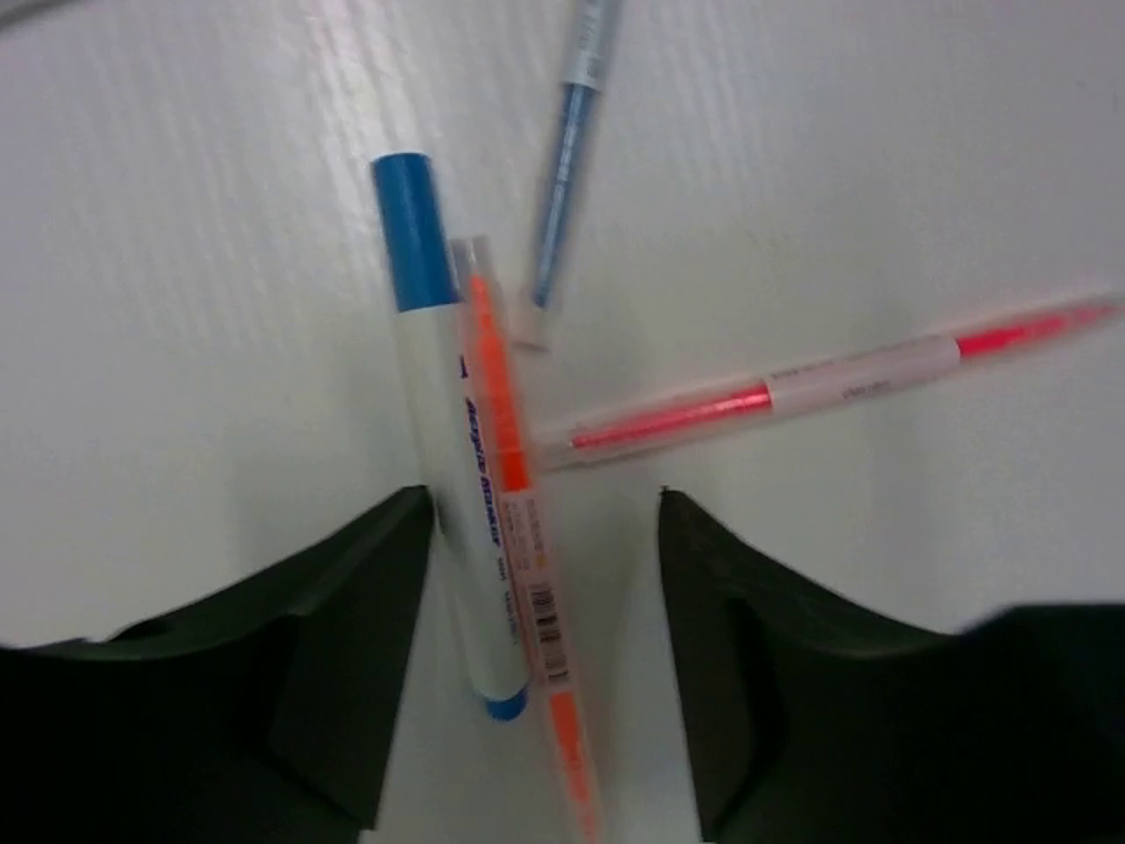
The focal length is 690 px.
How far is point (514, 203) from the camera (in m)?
0.144
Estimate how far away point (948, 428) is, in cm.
16.8
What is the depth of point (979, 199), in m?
0.161
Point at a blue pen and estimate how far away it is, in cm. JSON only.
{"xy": [591, 43], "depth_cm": 14.1}
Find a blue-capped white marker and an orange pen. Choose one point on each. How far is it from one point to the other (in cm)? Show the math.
Blue-capped white marker: pixel (428, 324), depth ≈ 13.6 cm
Orange pen: pixel (486, 341), depth ≈ 14.2 cm
Gap across the image ≈ 1.1 cm
Depth gap = 14.2 - 13.6 = 0.6 cm
Straight-line distance = √(gap across the image² + depth gap²) = √(1.1² + 0.6²) = 1.3 cm
